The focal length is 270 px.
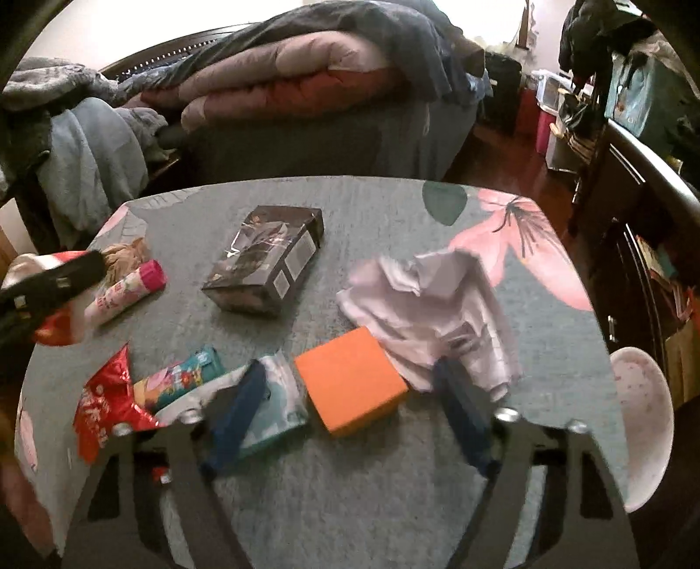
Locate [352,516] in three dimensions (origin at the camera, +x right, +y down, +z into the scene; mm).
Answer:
(1, 102, 90)

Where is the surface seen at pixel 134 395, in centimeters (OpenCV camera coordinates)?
(-12.9, 6.2, 11.2)

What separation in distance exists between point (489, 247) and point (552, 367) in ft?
0.34

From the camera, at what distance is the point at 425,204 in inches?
8.86

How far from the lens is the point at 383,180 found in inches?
9.94

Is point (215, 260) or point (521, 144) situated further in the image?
point (521, 144)

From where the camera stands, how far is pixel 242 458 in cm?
10.6

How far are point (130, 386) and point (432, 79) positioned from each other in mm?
496

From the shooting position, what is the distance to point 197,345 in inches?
5.79

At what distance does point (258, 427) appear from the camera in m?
0.10

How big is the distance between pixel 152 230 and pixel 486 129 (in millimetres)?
2494

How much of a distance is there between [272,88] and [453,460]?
55.6 cm

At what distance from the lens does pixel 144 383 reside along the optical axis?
118 mm

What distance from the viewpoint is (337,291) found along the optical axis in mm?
169

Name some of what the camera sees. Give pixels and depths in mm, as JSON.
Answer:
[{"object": "crumpled paper", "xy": [437, 301], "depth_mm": 125}, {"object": "orange box", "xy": [350, 385], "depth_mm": 99}]

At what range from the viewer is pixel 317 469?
0.344ft

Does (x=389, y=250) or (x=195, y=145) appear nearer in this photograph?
(x=389, y=250)

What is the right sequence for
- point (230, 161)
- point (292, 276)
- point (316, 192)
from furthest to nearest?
point (230, 161) > point (316, 192) > point (292, 276)
